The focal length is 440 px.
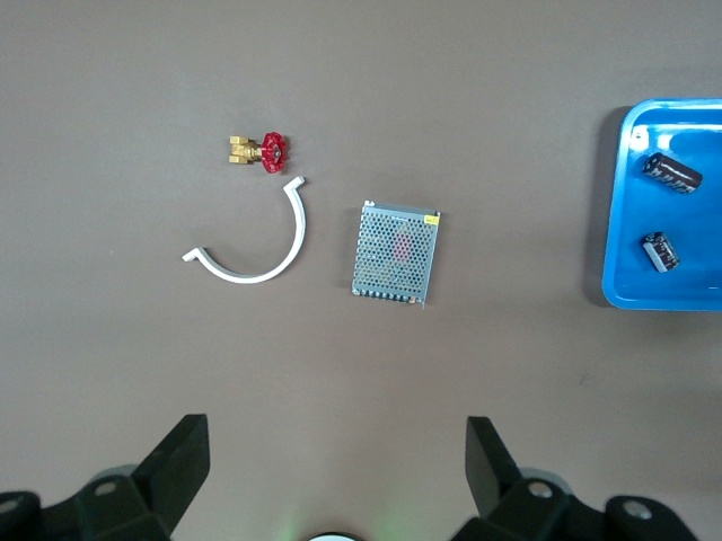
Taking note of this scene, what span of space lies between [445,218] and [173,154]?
0.38m

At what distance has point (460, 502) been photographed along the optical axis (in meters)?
0.68

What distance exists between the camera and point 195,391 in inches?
26.09

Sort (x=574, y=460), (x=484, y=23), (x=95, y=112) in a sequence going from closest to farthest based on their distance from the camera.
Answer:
(x=484, y=23), (x=95, y=112), (x=574, y=460)

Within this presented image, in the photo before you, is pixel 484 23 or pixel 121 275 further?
pixel 121 275

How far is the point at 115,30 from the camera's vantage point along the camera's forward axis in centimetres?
56.6

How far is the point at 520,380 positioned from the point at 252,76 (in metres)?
0.56

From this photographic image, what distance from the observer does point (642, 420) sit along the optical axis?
2.080 feet

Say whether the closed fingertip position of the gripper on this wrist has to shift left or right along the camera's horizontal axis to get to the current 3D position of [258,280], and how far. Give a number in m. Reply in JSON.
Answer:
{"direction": "left", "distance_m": 0.134}

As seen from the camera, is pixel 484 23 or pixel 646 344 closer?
pixel 484 23

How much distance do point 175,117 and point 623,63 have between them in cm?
58.3

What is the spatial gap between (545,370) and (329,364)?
0.31 metres

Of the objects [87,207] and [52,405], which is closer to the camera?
[87,207]

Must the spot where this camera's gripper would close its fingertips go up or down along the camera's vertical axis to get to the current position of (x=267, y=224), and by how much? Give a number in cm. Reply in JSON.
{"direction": "up", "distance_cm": 13.2}

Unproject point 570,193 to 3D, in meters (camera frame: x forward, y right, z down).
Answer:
(0.578, 0.273, -0.109)

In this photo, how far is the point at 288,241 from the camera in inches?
24.03

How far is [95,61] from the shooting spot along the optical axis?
575 millimetres

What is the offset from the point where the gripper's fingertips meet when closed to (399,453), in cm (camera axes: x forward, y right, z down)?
(50.1, 6.4, 21.0)

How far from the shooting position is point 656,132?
553 millimetres

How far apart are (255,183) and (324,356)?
0.27 metres

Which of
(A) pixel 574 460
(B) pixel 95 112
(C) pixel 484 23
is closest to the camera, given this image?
(C) pixel 484 23

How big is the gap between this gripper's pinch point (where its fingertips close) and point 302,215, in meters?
0.45

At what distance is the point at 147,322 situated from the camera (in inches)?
25.38

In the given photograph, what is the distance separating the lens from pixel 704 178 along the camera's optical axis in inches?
22.09

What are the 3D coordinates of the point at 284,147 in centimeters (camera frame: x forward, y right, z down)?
(57.6, -10.5, -16.9)

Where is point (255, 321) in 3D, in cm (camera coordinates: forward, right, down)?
(63.6, -15.9, 6.8)

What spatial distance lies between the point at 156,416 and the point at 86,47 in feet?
1.74
